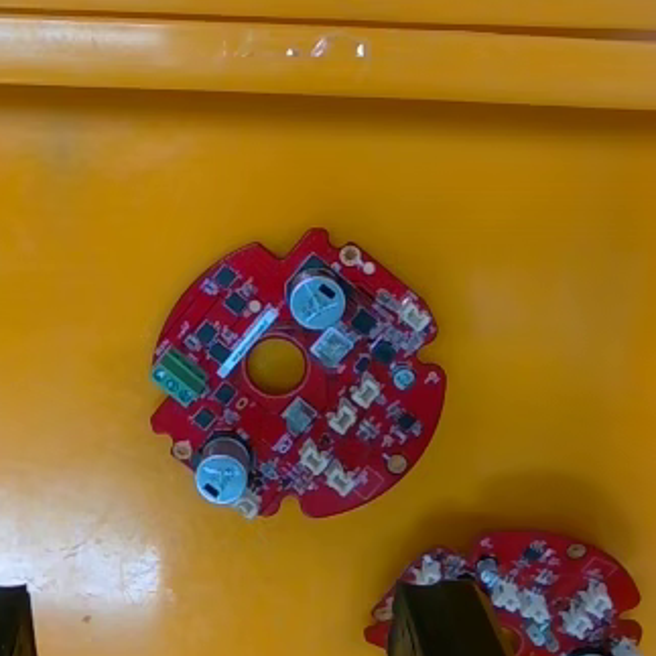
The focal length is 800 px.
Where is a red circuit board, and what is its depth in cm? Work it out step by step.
Location: (380, 330)
Endpoints: (189, 291), (411, 466)
Apparent size = sqrt((411 - 189)^2 + (466 - 291)^2) = 283 px
Actual size ≈ 9.1 cm
Distance from the camera = focal length * actual size / apparent size = 800 * 9.1 / 283 = 25.7 cm
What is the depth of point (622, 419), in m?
0.269
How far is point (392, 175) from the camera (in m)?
0.247
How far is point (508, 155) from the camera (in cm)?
24.6
